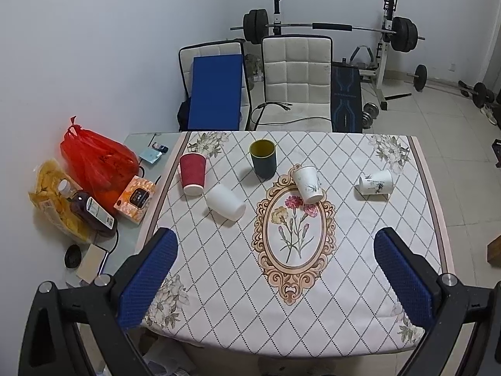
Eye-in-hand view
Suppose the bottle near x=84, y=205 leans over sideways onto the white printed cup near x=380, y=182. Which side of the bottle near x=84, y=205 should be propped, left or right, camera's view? Right
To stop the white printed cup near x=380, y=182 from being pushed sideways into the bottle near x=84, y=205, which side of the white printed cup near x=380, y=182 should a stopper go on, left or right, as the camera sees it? Left
